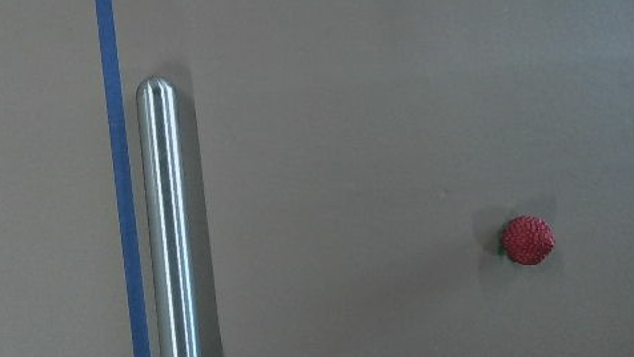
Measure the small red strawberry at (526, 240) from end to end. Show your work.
Actual span ≈ 3.1 cm
Edge pixels: (510, 257), (545, 222)
Span in pixels = √((545 - 510)² + (257 - 222)²) = 49 px
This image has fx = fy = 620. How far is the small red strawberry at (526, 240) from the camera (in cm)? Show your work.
Distance = focal length × actual span / span in pixels = 620 × 3.1 / 49 = 39.2 cm
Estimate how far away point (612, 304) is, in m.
0.424
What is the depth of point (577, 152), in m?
0.419
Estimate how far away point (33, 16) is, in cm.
37.4
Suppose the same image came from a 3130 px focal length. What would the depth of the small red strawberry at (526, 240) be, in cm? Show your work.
Distance = focal length × actual span / span in pixels = 3130 × 3.1 / 49 = 198.0 cm
